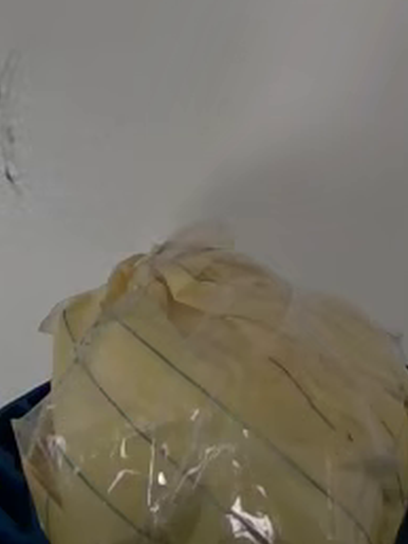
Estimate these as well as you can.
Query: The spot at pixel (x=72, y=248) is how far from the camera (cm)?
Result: Close to 18.3 cm.
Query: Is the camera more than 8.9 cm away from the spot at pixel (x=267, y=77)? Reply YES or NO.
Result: YES
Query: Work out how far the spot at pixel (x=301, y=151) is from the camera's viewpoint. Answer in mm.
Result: Approximately 181 mm.
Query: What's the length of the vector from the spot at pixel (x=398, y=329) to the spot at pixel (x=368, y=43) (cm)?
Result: Somewhere around 6.4 cm.
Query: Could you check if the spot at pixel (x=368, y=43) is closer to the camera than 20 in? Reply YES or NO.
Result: YES
